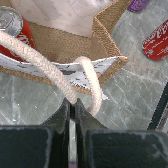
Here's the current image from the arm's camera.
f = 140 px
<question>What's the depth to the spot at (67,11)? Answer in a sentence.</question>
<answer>Its depth is about 260 millimeters.</answer>
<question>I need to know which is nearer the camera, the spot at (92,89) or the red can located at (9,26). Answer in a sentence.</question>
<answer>The spot at (92,89) is the nearer one.</answer>
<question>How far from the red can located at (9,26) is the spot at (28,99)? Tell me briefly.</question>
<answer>Best guess: 144 millimeters.</answer>
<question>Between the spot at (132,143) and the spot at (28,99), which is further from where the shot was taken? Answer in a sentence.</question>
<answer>The more distant is the spot at (28,99).</answer>
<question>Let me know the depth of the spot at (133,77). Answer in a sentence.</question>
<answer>The depth is 321 millimeters.</answer>
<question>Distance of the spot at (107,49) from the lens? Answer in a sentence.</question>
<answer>The spot at (107,49) sits about 175 millimeters away.</answer>
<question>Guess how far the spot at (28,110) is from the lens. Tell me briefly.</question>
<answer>Around 268 millimeters.</answer>
